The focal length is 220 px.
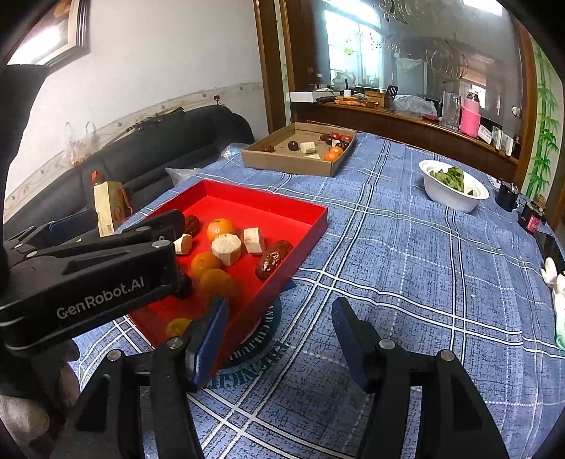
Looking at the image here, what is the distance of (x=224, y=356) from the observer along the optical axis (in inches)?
5.96

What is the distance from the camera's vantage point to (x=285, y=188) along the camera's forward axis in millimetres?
382

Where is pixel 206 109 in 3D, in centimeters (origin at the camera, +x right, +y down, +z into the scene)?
(-45.7, -74.4, 114.4)

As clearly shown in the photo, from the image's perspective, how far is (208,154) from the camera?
1160 mm

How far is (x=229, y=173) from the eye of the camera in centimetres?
45.3

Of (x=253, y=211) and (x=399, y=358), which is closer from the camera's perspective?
(x=399, y=358)

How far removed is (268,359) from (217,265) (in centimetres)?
10.9

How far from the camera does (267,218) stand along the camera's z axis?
1.018ft

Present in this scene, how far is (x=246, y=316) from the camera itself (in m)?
0.165

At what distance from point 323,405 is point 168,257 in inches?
5.79

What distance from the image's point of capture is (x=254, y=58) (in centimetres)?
130.9

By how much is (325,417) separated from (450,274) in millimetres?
210

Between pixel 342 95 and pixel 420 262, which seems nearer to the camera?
pixel 420 262

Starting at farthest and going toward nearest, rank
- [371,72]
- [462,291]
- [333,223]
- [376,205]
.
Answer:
[371,72], [376,205], [333,223], [462,291]

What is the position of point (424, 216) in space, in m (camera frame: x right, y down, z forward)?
(0.227, -0.024, 0.297)

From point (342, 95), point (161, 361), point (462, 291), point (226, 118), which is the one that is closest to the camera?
point (161, 361)

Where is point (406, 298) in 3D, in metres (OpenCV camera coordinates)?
(0.126, 0.068, 0.187)

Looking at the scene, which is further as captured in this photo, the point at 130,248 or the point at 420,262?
the point at 420,262

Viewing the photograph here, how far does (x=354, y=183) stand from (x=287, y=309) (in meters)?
0.261

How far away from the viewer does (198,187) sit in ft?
1.189

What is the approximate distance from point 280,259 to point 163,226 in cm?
12.6

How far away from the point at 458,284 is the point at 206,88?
63.52 inches

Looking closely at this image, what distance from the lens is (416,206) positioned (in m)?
0.317
